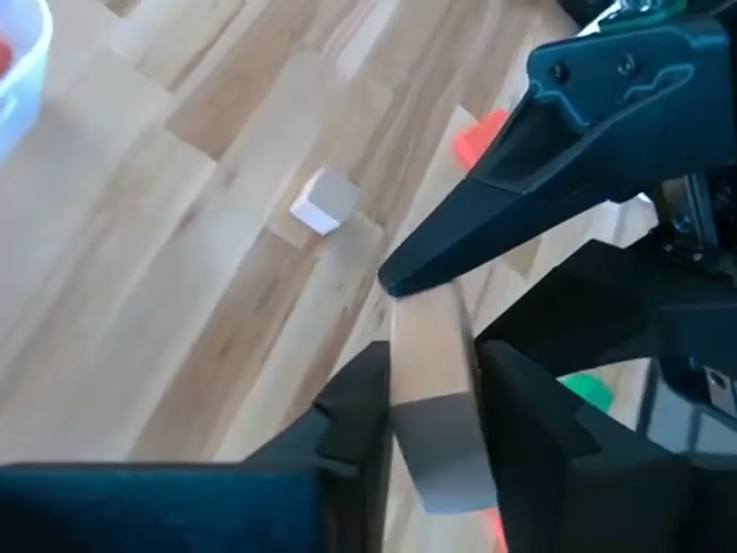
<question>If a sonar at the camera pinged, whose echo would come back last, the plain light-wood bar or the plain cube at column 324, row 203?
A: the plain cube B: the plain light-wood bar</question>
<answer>A: the plain cube</answer>
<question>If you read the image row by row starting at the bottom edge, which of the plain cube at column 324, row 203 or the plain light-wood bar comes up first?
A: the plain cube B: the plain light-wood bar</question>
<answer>B: the plain light-wood bar</answer>
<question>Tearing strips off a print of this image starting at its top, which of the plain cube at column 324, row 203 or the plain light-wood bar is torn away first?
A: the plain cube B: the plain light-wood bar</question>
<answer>A: the plain cube</answer>
